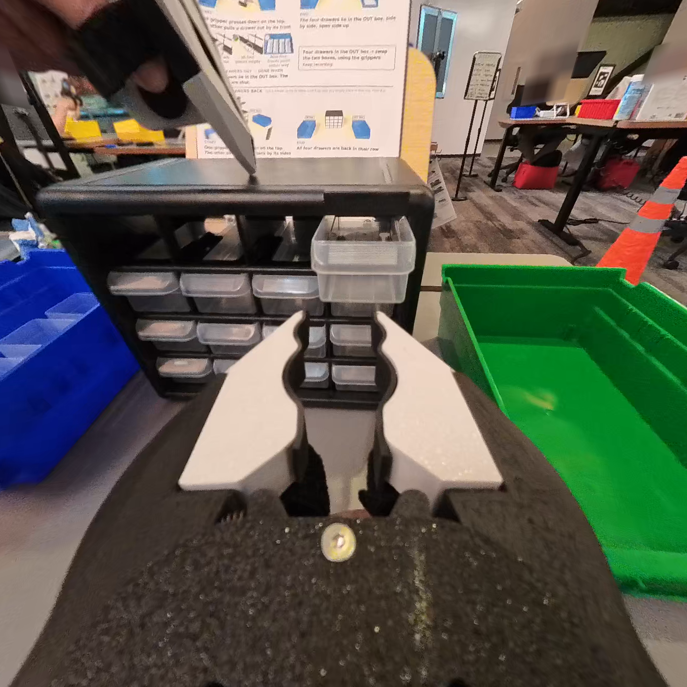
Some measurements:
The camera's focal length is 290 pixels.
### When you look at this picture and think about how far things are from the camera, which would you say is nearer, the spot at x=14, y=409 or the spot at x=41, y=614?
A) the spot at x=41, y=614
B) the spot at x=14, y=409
A

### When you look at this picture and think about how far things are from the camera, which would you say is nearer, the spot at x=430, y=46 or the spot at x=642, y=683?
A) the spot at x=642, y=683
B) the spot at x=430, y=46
A

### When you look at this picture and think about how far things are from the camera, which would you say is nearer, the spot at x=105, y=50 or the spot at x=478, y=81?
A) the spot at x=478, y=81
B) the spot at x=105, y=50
B

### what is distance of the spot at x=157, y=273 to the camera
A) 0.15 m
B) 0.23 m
B

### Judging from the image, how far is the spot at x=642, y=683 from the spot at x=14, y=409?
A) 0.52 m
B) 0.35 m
B

